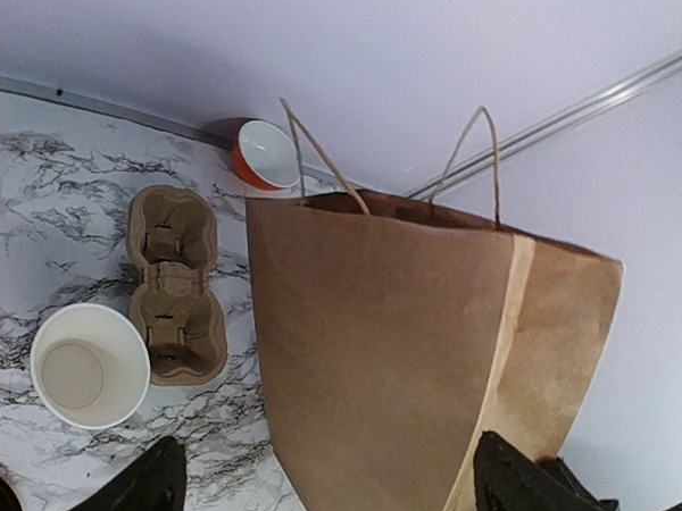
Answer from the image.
Is the target, the brown pulp tray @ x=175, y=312, left or right of where the fingers are?
A. right
B. left
B

How far forward until the jaws are level with the brown pulp tray?
A. 56.5cm
B. 18.8cm
C. 39.2cm
D. 27.1cm
D

